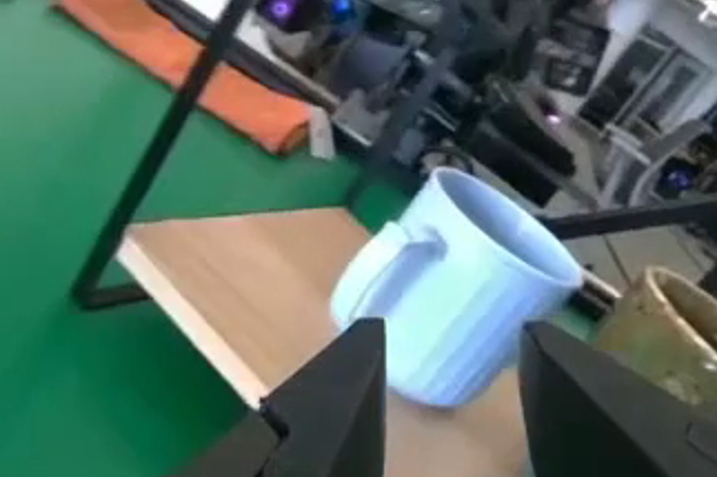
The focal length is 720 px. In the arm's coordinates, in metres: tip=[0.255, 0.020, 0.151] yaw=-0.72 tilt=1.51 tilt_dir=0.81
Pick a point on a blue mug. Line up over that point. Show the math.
Blue mug: at (456, 289)
Where the gripper would land: below the image
Gap right in the image ≈ 0.065 m
Gap up in the image ≈ 0.179 m
Image right, in the arm's axes = (cos(yaw), sin(yaw)) = (cos(-0.72), sin(-0.72)) = (0.752, -0.659)
Image up, in the arm's axes = (-sin(yaw), cos(yaw)) = (0.659, 0.752)
Move = gap right × image right + gap up × image up = 0.065 × (0.752, -0.659) + 0.179 × (0.659, 0.752) = (0.167, 0.092) m
New position = tip + move = (0.255, 0.020) + (0.167, 0.092) = (0.422, 0.112) m
Distance to move = √(0.167² + 0.092²) = 0.191 m
Lined up before moving (within 0.02 m)? 0.191 ≥ 0.02, so no
